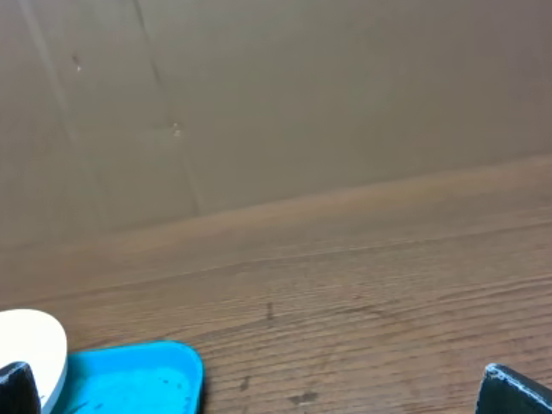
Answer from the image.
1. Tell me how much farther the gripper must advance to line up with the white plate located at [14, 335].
10.4 inches in the pointing direction.
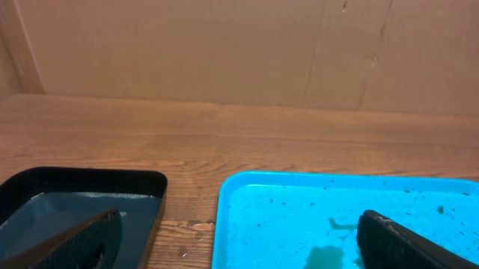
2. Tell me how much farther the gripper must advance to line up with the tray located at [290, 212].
6.4 inches in the pointing direction.
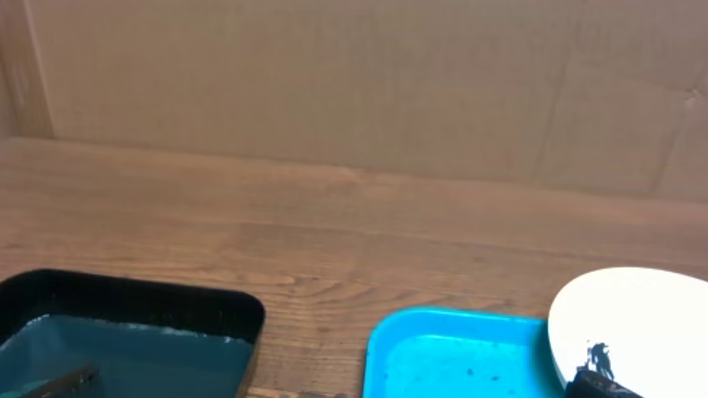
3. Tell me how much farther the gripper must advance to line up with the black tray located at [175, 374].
6.3 inches in the pointing direction.
